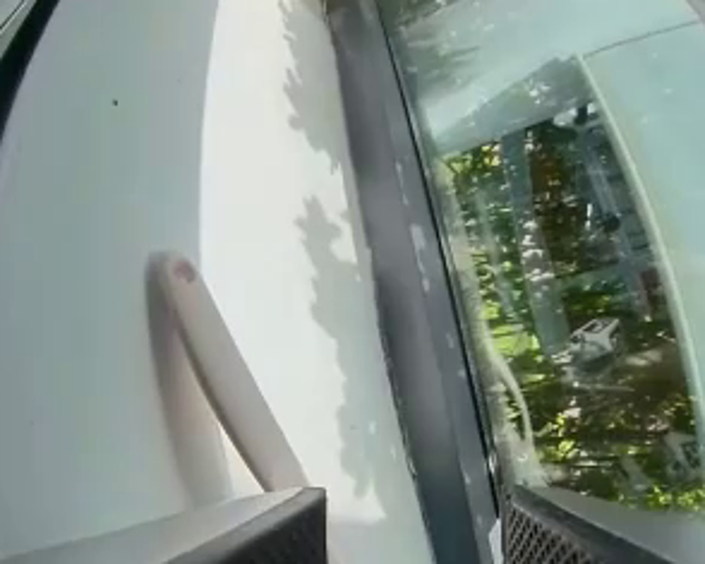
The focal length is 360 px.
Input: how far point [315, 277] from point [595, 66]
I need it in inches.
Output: Approximately 23.0 inches.
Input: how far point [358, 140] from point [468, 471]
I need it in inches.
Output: Approximately 13.9 inches.
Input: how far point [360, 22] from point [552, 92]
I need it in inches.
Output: Approximately 14.3 inches.
